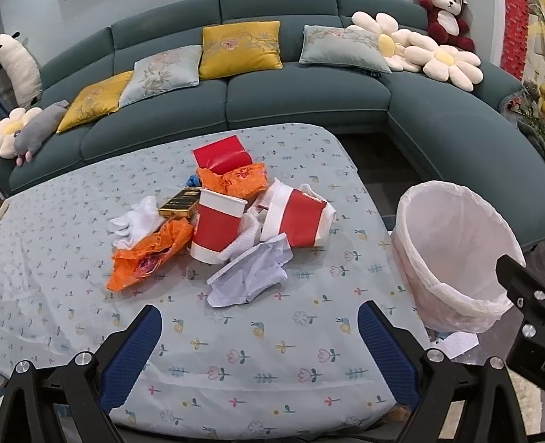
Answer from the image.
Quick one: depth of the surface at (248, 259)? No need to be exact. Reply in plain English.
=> Measured from the camera, the surface at (248, 259) is 0.29 m away.
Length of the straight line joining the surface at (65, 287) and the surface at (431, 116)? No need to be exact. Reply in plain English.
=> The surface at (65, 287) and the surface at (431, 116) sit about 1.11 m from each other.
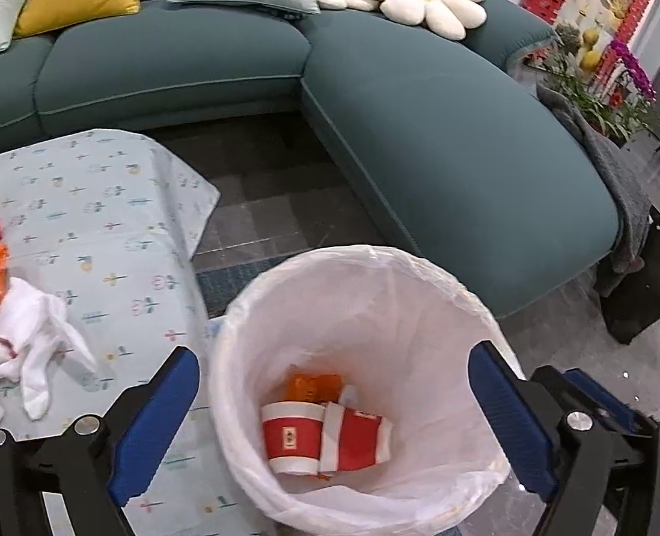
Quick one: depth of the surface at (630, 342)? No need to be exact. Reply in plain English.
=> Measured from the camera, the surface at (630, 342) is 0.96 m away.
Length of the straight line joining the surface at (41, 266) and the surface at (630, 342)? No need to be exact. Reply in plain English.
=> The surface at (41, 266) and the surface at (630, 342) sit about 1.52 m from each other.
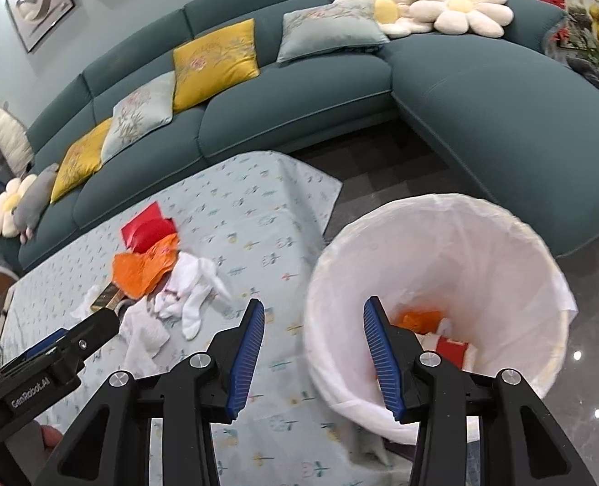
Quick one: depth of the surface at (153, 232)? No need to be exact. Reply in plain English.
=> Measured from the camera, the surface at (153, 232) is 0.41 m away.
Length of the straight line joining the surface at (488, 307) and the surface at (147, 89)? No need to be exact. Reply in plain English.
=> The surface at (488, 307) and the surface at (147, 89) sit about 1.45 m from each other.
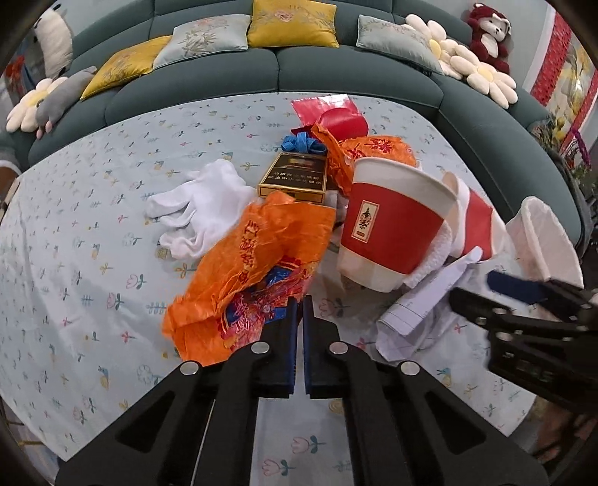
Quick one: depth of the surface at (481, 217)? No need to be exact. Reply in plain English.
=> Measured from the camera, the surface at (481, 217) is 0.18 m away.
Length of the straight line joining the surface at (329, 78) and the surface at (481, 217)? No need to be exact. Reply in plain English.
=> The surface at (329, 78) and the surface at (481, 217) sit about 0.72 m from each other.
